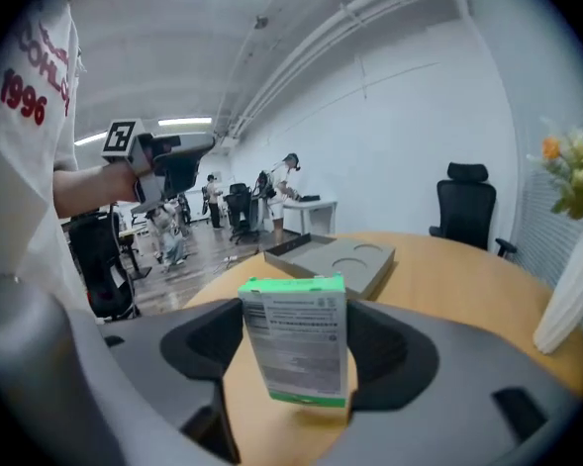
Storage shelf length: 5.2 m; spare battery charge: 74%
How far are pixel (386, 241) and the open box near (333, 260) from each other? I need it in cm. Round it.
32

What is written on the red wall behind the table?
The wall is white, with no visible writing.

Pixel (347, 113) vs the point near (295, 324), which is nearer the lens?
point near (295, 324)

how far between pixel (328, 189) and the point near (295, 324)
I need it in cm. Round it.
212

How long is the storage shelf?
The storage shelf is 5.2 m long.

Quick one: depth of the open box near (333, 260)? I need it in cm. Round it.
35

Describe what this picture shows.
A gripper holds a small printed carton over a wooden table in a white-walled office, with a grey tray, flowers, chairs and several people around.

